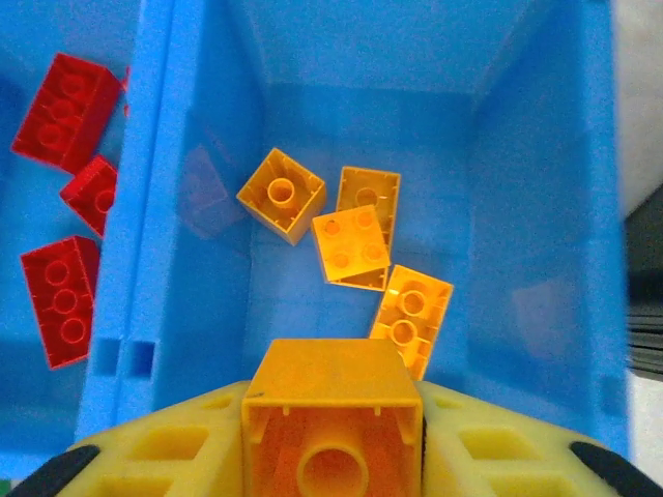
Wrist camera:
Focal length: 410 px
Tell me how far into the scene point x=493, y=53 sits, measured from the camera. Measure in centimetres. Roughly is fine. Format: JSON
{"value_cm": 20}

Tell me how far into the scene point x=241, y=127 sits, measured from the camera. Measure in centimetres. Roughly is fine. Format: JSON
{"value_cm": 20}

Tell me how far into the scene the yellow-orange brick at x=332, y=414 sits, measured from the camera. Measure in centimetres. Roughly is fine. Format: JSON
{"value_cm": 7}

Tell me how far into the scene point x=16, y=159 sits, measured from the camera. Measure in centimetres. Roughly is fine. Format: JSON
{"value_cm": 25}

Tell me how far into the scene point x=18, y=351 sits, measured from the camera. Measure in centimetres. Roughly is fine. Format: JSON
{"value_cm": 23}

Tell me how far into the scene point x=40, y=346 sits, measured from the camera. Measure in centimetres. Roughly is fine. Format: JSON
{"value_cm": 23}

